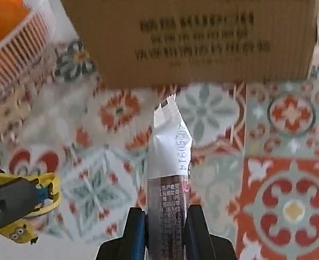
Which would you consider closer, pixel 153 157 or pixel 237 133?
pixel 153 157

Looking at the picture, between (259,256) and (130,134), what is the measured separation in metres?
0.174

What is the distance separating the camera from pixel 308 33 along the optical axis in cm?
23.3

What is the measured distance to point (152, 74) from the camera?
1.034 feet

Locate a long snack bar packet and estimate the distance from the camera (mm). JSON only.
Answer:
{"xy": [166, 202], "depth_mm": 111}

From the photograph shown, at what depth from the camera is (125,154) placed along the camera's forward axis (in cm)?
29.2

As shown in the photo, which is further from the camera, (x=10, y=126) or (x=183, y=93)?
(x=10, y=126)

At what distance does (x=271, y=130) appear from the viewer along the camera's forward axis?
0.266m

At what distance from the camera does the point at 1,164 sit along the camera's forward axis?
331 mm

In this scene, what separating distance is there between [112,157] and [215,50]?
0.483 ft

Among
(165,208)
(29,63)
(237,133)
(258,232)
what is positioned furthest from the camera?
(29,63)

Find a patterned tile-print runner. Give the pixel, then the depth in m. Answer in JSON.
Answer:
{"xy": [293, 212], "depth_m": 0.218}

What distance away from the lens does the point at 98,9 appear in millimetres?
247

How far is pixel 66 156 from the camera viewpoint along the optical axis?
0.310 metres

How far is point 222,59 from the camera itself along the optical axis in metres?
0.282

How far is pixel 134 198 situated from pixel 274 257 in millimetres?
133

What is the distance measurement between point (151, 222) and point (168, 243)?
1.1 cm

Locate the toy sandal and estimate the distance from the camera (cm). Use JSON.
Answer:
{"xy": [18, 231], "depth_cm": 13.4}

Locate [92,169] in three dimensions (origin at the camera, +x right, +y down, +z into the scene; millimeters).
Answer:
(-68, 40, 291)

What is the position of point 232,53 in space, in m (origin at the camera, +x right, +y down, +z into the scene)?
(0.071, -0.074, 0.272)
